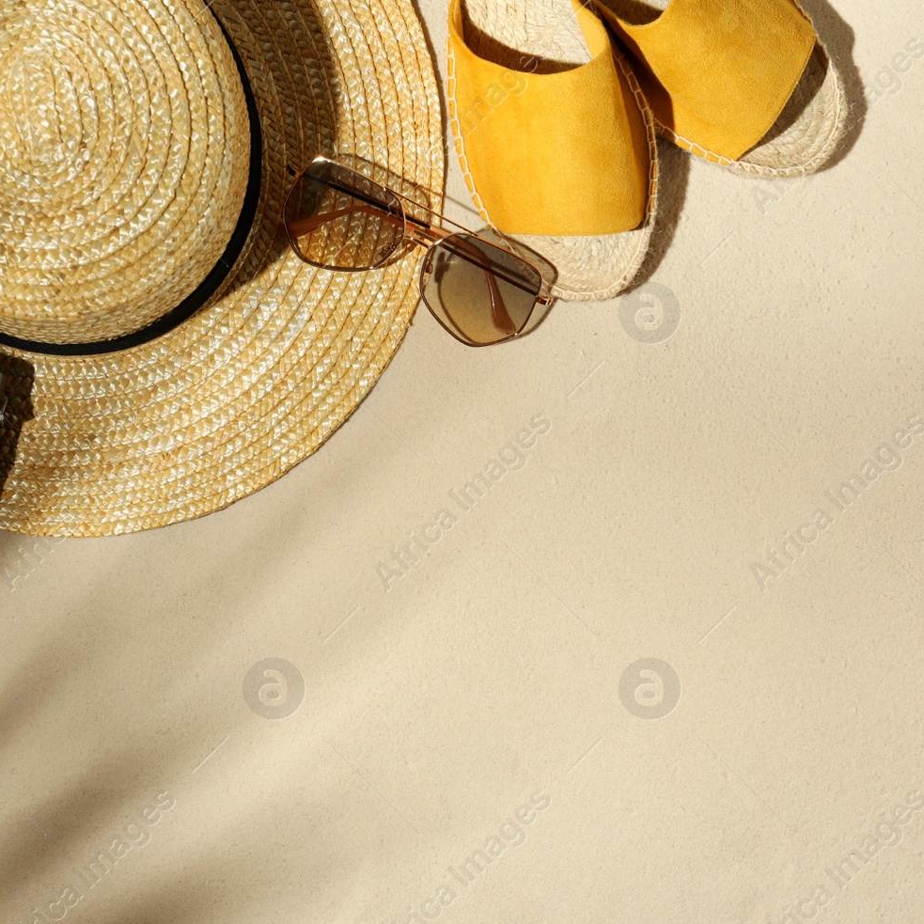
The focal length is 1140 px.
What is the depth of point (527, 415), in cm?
60.9
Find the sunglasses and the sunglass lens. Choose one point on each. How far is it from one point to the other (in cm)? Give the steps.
Sunglasses: pixel (386, 232), depth ≈ 55.2 cm
Sunglass lens: pixel (342, 218), depth ≈ 54.0 cm
Difference across the image ≈ 2.0 cm
Depth difference = 55.2 - 54.0 = 1.2 cm
Straight-line distance = √(difference across the image² + depth difference²) = √(2.0² + 1.2²) = 2.3 cm
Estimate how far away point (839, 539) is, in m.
0.62
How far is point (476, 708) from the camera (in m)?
0.61
